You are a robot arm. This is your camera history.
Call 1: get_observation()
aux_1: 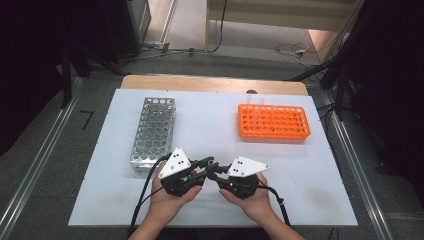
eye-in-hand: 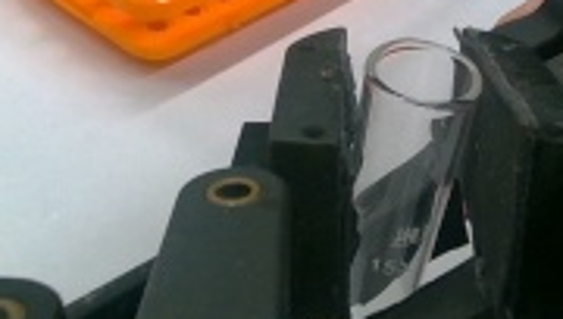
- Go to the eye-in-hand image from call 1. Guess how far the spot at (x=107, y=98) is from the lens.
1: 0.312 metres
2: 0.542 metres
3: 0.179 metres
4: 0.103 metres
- 1
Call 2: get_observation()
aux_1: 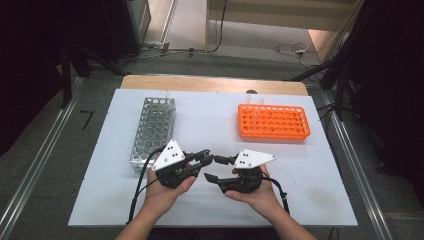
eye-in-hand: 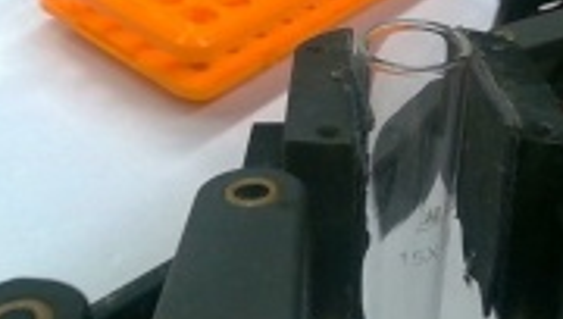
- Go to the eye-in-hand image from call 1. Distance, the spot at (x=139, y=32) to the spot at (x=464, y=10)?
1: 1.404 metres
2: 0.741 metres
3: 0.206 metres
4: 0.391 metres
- 3
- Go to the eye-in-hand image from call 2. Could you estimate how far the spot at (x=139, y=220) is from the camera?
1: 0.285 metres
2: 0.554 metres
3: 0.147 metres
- 1
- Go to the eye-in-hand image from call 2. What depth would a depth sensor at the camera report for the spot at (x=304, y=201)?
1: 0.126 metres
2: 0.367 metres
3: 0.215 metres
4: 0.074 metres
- 4
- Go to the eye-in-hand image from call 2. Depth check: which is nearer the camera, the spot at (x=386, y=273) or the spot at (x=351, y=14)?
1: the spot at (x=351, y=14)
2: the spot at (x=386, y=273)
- 2
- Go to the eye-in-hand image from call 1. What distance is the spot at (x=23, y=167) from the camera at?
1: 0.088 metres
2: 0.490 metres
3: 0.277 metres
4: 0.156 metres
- 3
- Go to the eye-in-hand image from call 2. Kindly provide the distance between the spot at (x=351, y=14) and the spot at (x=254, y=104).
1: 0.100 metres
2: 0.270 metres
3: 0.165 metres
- 1
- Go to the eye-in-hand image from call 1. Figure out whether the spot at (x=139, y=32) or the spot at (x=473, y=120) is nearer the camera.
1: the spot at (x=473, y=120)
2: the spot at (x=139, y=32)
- 1
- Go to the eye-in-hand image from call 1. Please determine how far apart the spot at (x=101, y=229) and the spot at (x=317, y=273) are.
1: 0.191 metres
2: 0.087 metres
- 1
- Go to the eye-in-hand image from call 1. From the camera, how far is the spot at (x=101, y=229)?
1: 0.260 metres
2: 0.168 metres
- 1
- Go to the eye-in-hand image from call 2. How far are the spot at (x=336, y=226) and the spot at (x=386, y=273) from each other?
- 0.020 metres
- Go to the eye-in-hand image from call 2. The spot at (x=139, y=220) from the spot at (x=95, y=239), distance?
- 0.018 metres
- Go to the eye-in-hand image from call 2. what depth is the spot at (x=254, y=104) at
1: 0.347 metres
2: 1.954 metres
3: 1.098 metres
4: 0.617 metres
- 1
